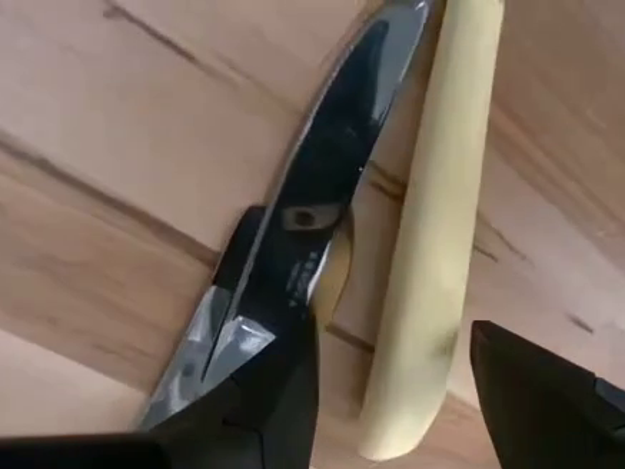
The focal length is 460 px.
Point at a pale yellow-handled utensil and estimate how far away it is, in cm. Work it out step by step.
Pixel: (429, 245)
Opposite edges: (400, 222), (473, 237)
Apparent span = √((473 - 400)² + (237 - 222)²) = 75 px
Actual span ≈ 1.6 cm
Depth = focal length · actual span / apparent span = 460 · 1.6 / 75 = 9.8 cm
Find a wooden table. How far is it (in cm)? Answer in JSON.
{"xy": [26, 170], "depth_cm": 9.0}
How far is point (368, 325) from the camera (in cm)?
11.5
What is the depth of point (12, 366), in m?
0.108
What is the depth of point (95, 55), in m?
0.082
